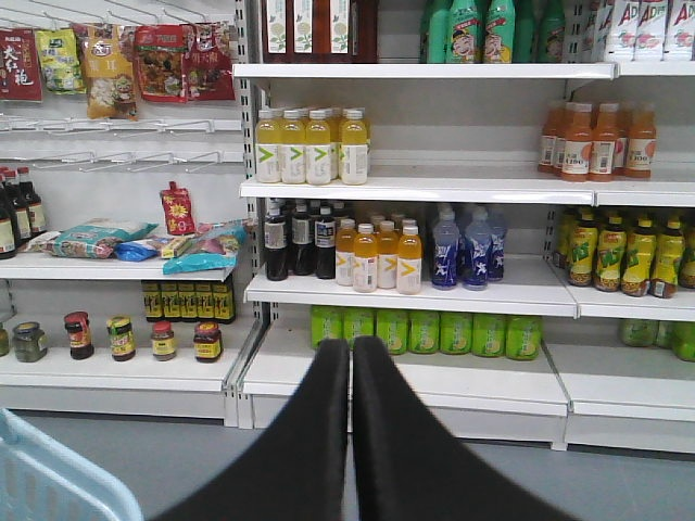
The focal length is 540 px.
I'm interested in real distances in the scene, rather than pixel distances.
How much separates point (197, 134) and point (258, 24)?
0.382 m

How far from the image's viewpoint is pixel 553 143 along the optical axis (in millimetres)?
1474

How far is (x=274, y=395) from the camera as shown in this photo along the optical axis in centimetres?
150.4

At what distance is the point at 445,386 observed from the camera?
58.66 inches

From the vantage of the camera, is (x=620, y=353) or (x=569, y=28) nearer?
(x=569, y=28)

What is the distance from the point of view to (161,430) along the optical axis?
157.1 centimetres

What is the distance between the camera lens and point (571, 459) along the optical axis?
1.449 metres

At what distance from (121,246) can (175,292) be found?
27.0 centimetres

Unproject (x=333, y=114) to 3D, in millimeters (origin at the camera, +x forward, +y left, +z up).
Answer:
(1387, 29, 333)

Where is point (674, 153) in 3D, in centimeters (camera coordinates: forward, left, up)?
(154.7, -94.3, 25.7)

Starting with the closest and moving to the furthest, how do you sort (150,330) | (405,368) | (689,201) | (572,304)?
1. (689,201)
2. (572,304)
3. (405,368)
4. (150,330)

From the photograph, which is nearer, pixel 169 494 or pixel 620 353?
pixel 169 494

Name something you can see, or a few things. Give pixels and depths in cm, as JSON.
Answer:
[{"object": "drink shelves", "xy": [413, 299], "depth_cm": 143.7}]

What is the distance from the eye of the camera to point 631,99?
4.941 ft

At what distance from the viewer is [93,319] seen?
1.854m

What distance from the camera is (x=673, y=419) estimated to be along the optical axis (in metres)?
1.385

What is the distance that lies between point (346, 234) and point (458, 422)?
1.956 ft

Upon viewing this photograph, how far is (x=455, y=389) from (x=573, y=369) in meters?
0.368
